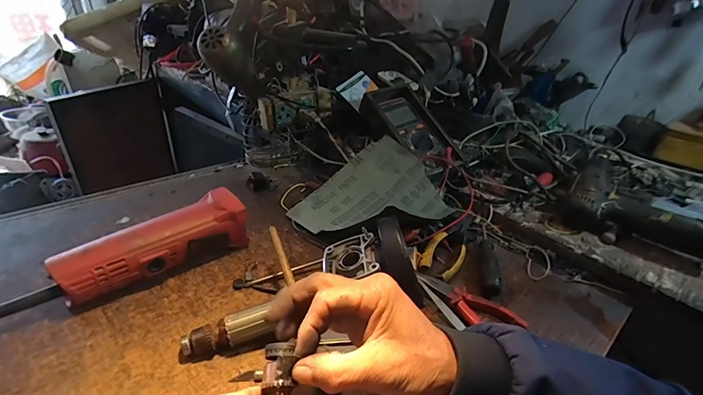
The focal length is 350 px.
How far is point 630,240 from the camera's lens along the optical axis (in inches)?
20.77

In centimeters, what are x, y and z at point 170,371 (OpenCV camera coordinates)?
(-16.3, 15.7, 31.8)

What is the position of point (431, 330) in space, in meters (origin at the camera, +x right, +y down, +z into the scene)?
(0.058, 0.096, 0.255)

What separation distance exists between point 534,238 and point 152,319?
0.514 metres

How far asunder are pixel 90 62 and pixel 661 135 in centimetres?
259.5

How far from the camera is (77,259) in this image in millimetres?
348

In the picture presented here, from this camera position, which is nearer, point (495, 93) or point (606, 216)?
point (606, 216)

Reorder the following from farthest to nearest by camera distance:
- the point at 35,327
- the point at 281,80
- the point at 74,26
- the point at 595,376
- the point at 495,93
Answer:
the point at 74,26 > the point at 495,93 > the point at 281,80 > the point at 35,327 > the point at 595,376

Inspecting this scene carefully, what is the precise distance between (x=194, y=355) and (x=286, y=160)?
42.5cm

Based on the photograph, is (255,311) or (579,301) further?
(579,301)

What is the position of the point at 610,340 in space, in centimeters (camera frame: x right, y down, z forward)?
(29.9, 16.6, 40.8)

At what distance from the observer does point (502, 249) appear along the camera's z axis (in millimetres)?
535

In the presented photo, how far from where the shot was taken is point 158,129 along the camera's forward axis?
148.9 cm

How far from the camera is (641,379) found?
11.45 inches

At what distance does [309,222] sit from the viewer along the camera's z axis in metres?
0.514

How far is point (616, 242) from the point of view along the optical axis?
0.523 m

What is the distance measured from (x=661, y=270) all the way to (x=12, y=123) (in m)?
2.866

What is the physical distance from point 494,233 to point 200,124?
83.4 centimetres

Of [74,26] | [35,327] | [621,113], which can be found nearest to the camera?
[35,327]

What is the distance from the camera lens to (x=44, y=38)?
1981 mm

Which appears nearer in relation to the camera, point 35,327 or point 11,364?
point 11,364

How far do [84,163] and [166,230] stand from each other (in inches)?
40.99

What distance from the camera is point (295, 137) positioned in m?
0.679
